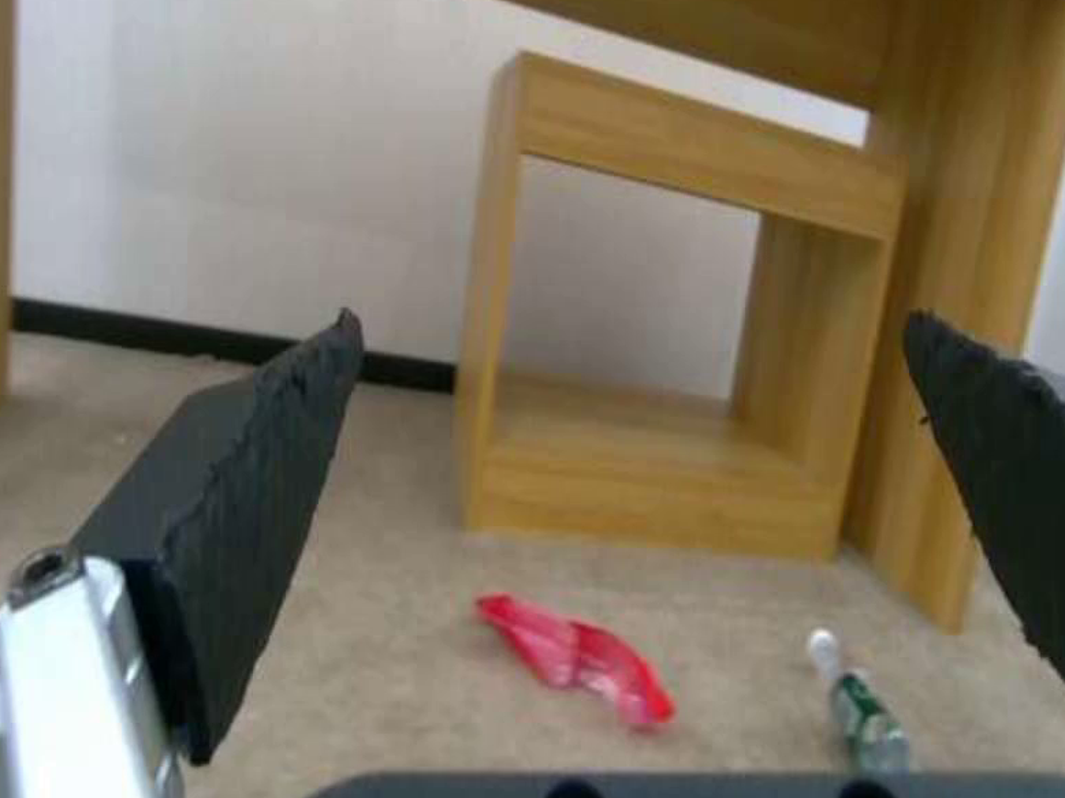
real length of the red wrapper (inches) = 8.8
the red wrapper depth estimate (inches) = 26.2
